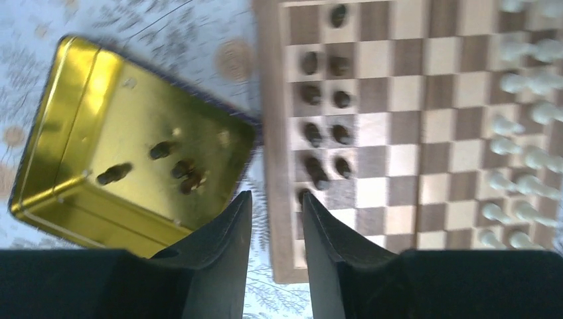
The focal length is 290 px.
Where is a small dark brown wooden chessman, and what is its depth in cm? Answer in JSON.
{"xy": [313, 136], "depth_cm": 25.9}
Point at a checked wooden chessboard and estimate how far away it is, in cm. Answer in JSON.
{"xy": [425, 70], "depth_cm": 24.9}
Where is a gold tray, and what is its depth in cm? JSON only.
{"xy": [114, 111], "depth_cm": 27.4}
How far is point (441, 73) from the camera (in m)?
0.250
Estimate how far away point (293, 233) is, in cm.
28.5
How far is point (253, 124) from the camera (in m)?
0.278
